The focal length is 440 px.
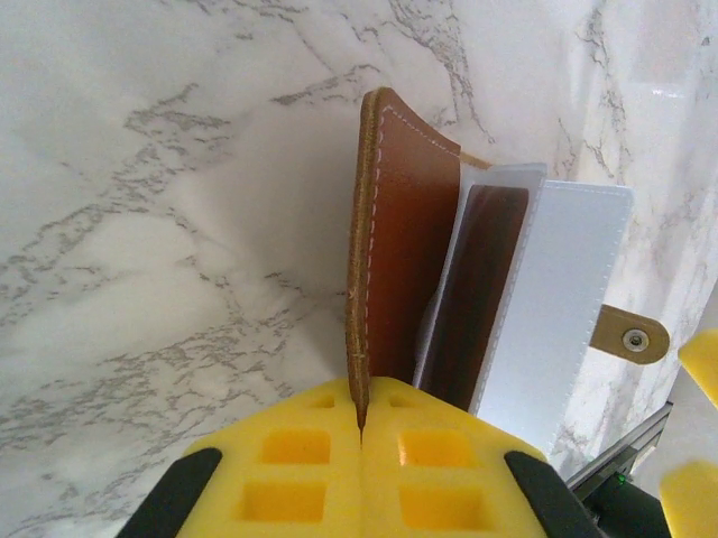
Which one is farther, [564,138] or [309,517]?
[564,138]

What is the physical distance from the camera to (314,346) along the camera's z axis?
0.374 ft

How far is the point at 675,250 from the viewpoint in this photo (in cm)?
35.6

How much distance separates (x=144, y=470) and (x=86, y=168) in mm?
63

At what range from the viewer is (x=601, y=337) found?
185mm

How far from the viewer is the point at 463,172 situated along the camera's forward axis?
13.0 centimetres

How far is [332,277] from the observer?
0.362 feet

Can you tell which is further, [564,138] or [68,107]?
[564,138]

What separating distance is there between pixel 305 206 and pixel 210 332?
3.4cm

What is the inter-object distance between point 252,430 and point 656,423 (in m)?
0.698

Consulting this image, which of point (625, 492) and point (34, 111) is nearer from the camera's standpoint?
point (34, 111)

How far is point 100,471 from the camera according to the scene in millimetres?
85

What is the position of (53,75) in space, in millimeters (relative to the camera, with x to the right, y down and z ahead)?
(-44, -27, 62)

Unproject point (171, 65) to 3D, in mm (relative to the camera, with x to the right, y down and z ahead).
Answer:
(-31, -33, 72)

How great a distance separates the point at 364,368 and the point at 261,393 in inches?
1.52

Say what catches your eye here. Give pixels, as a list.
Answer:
- clear inner sleeves (561, 303)

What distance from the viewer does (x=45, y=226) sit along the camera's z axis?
0.067 meters

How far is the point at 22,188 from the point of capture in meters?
0.064
